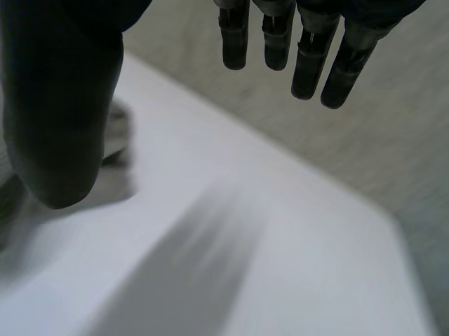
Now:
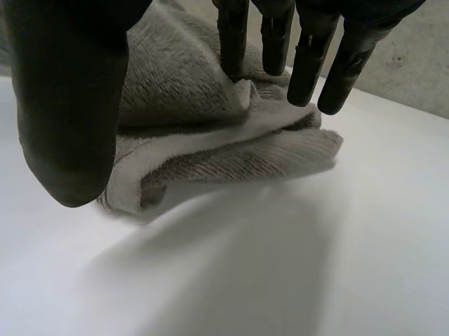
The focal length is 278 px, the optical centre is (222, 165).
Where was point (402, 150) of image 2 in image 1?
[224, 173]
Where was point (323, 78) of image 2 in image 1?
[193, 92]
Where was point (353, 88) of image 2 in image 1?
[216, 106]
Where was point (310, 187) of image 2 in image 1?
[124, 208]
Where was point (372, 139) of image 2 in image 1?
[203, 162]
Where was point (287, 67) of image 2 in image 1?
[163, 76]
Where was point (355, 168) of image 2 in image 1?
[173, 190]
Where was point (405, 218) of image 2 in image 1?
[195, 234]
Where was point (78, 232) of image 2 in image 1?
out of view
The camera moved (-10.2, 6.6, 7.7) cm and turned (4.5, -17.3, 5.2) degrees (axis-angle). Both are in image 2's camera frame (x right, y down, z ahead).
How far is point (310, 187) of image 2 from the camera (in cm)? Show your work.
Match in image 1: (124, 208)
Lens distortion: small
Without the rotation = (124, 208) rotated by (-4.5, 17.3, -5.2) degrees = (216, 232)
Shift in x = 216 - 310 = -94 px
Pixels from centre = 216 - 222 = -6 px
Depth = (focal length * move right - pixels from centre * move ahead) / shift = (278 * (-10.2) - (-6) * 7.7) / (-94) = (-2835.6 - (-46.2)) / (-94) = -2789.4 / (-94) = 29.7 cm
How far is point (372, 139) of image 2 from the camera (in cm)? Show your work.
Match in image 1: (203, 162)
Lens distortion: small
Without the rotation = (203, 162) rotated by (-4.5, 17.3, -5.2) degrees = (289, 182)
Shift in x = 289 - 372 = -83 px
Pixels from centre = 289 - 222 = 67 px
Depth = (focal length * move right - pixels from centre * move ahead) / shift = (278 * (-10.2) - 67 * 7.7) / (-83) = (-2835.6 - 515.9) / (-83) = -3351.5 / (-83) = 40.4 cm
